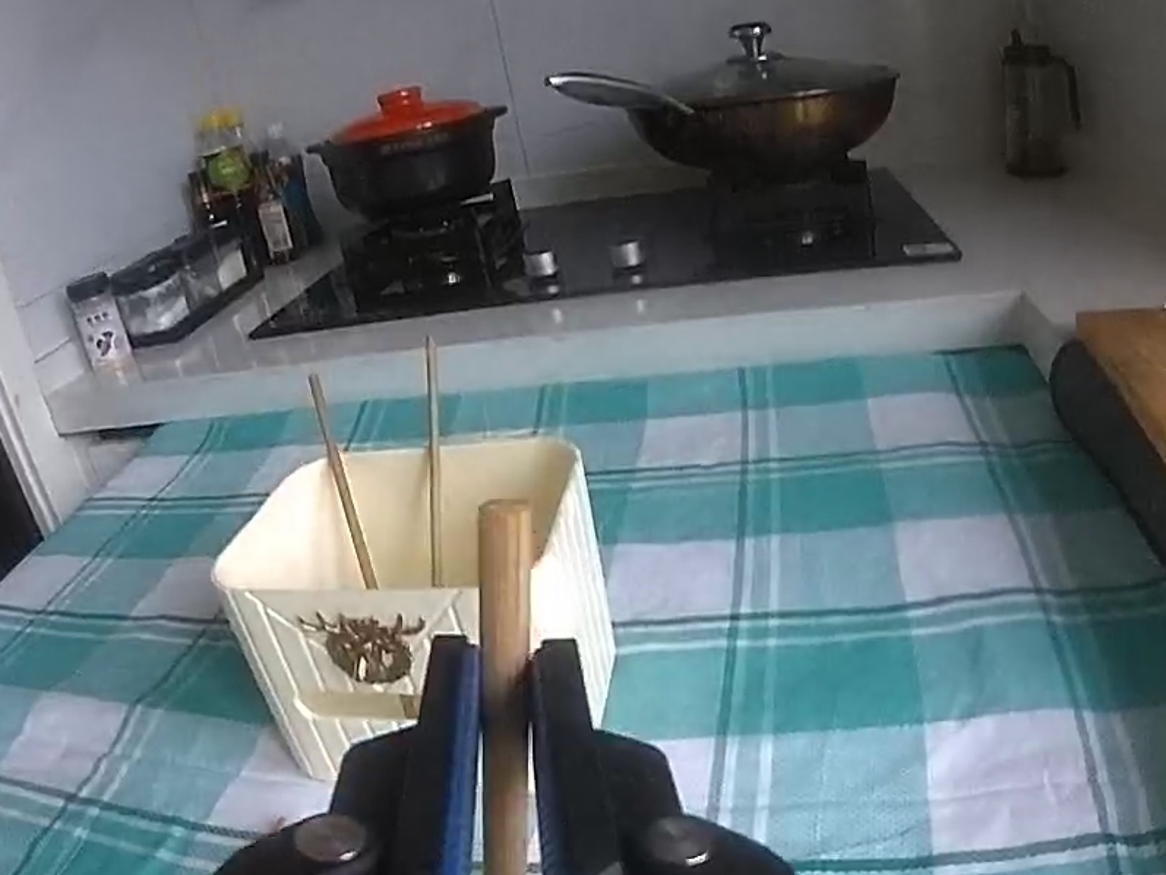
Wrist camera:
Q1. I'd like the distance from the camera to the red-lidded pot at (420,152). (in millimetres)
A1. 1009mm

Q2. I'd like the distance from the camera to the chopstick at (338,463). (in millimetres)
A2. 487mm

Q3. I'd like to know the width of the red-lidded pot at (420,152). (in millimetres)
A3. 211mm

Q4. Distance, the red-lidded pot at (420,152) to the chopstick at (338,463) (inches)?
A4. 24.4in

